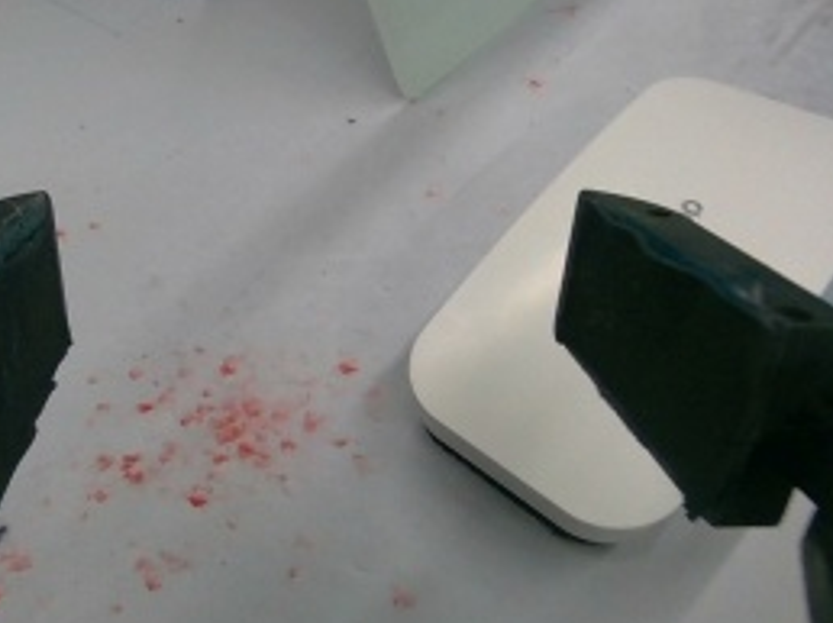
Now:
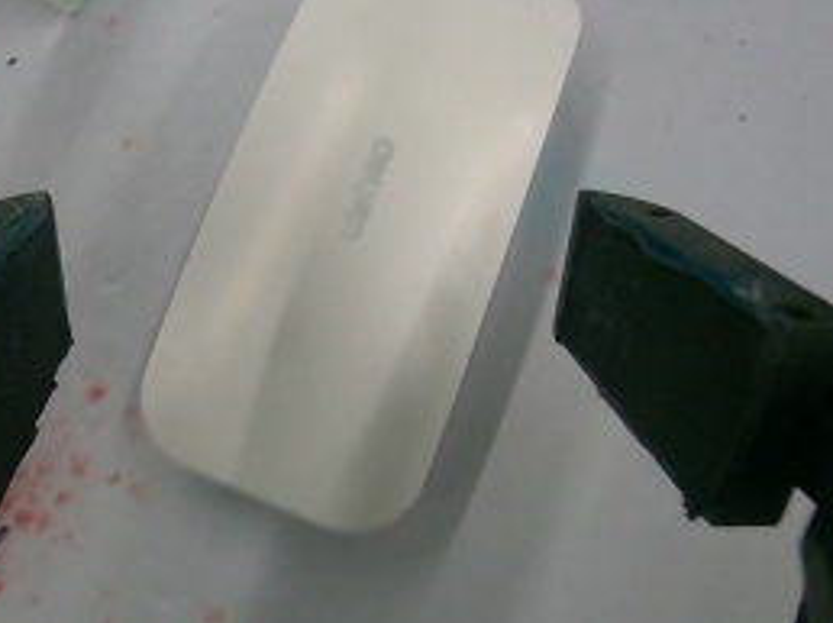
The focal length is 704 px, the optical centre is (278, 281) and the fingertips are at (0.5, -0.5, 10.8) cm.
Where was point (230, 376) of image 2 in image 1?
[516, 346]
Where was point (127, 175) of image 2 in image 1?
[425, 216]
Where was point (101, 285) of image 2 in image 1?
[377, 290]
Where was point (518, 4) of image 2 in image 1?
out of view
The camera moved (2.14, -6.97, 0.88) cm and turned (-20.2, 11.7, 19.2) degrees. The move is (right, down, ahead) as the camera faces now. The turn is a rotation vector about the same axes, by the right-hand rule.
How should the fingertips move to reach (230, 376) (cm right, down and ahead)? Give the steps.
In image 1: (516, 346)
Lens distortion: small
Corrected for the turn = (516, 346) rotated by (20.2, -11.7, -19.2) degrees = (339, 41)
Disparity in y = 41 - 376 = -335 px
Pixels from centre = 41 - 281 = -240 px
Depth = (focal length * move down - pixels from centre * move ahead) / disparity = (704 * (-6.97) - (-240) * 0.88) / (-335) = (-4906.88 - (-211.2)) / (-335) = -4695.68 / (-335) = 14.0 cm
Right of the camera = (x - centre x) * depth / focal length = (230 - 278) * 14.0 / 704 = -1.0 cm
Down from the camera = (y - centre y) * depth / focal length = (376 - 281) * 14.0 / 704 = 1.9 cm
From the fingertips = (right, down, depth) - fingertips = (-1.0, 1.9, 14.0) - (0.5, -0.5, 10.8) = (-1.5, 2.4, 3.2) cm
If I closed now, would that point be between the fingertips? no
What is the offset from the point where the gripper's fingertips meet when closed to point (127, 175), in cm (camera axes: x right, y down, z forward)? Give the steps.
In image 1: (425, 216)
Lens distortion: small
Corrected for the turn = (425, 216) rotated by (20.2, -11.7, -19.2) degrees = (212, -73)
Disparity in y = -73 - 175 = -248 px
Pixels from centre = -73 - 281 = -354 px
Depth = (focal length * move down - pixels from centre * move ahead) / disparity = (704 * (-6.97) - (-354) * 0.88) / (-248) = (-4906.88 - (-311.52)) / (-248) = -4595.36 / (-248) = 18.5 cm
Right of the camera = (x - centre x) * depth / focal length = (127 - 278) * 18.5 / 704 = -4.0 cm
Down from the camera = (y - centre y) * depth / focal length = (175 - 281) * 18.5 / 704 = -2.8 cm
From the fingertips = (right, down, depth) - fingertips = (-4.0, -2.8, 18.5) - (0.5, -0.5, 10.8) = (-4.5, -2.3, 7.7) cm
If I closed now, would that point be between the fingertips? no
